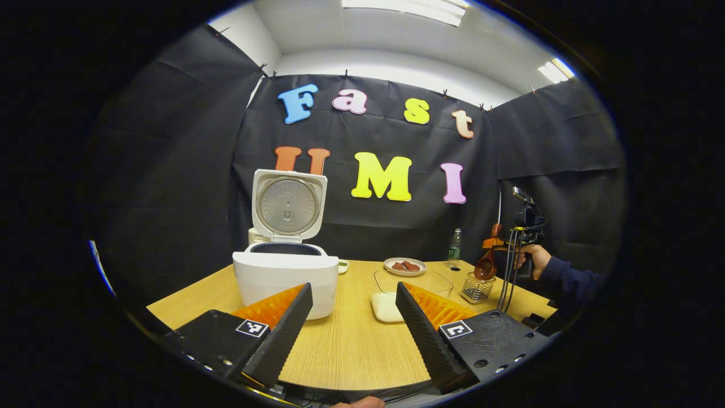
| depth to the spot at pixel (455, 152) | 96.8 cm |
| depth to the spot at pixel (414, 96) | 97.7 cm |
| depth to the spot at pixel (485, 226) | 95.0 cm |
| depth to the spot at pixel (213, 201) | 71.9 cm |
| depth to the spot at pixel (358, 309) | 41.6 cm |
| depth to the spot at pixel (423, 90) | 98.1 cm |
